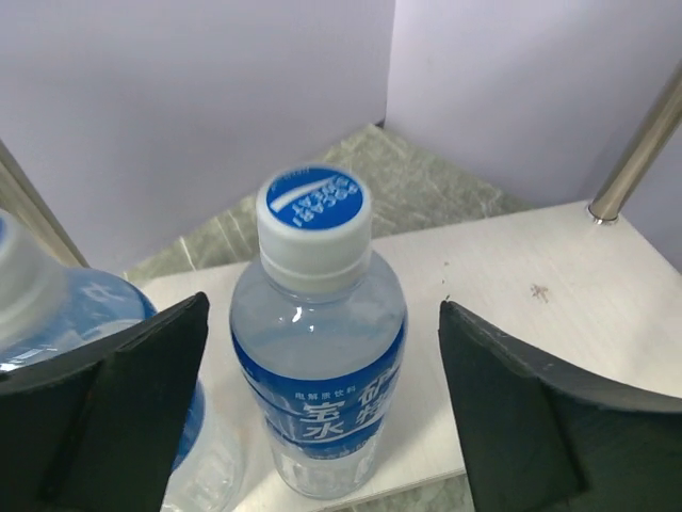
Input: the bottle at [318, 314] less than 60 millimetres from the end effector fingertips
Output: Yes.
